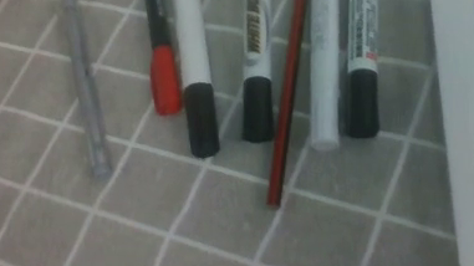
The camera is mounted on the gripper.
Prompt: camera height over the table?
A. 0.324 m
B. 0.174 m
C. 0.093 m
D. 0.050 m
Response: A.

